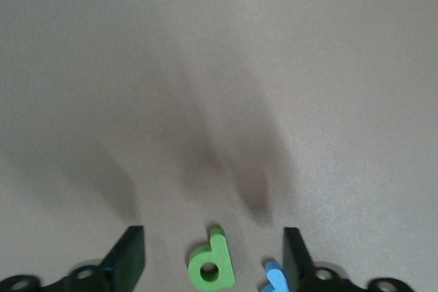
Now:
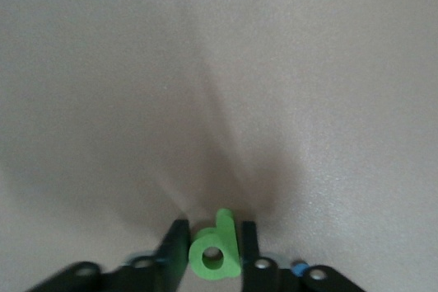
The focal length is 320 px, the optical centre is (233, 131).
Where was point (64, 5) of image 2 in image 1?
[67, 68]
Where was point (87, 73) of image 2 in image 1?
[93, 124]
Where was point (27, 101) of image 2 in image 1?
[44, 153]
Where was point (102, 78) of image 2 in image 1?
[106, 126]
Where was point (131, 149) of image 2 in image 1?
[138, 184]
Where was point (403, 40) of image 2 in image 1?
[363, 64]
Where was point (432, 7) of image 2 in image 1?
[384, 34]
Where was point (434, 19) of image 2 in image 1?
[387, 44]
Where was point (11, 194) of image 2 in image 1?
[38, 233]
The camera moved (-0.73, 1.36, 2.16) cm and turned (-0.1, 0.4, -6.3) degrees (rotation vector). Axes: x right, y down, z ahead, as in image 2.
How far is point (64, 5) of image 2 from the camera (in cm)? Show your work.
Match in image 1: (67, 68)
Lens distortion: small
Without the rotation = (67, 68) rotated by (0.1, -0.4, 6.3) degrees = (72, 49)
Disparity in y = 49 - 5 = 44 px
Pixels from centre = 49 - 131 = -82 px
Depth = (focal length * move down - pixels from centre * move ahead) / disparity = (320 * 1.36 - (-82) * 2.16) / 44 = (435.2 - (-177.12)) / 44 = 612.32 / 44 = 13.9 cm
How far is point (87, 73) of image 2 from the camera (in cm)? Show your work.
Match in image 1: (93, 124)
Lens distortion: small
Without the rotation = (93, 124) rotated by (0.1, -0.4, 6.3) degrees = (92, 108)
Disparity in y = 108 - 73 = 35 px
Pixels from centre = 108 - 131 = -23 px
Depth = (focal length * move down - pixels from centre * move ahead) / disparity = (320 * 1.36 - (-23) * 2.16) / 35 = (435.2 - (-49.68)) / 35 = 484.88 / 35 = 13.9 cm
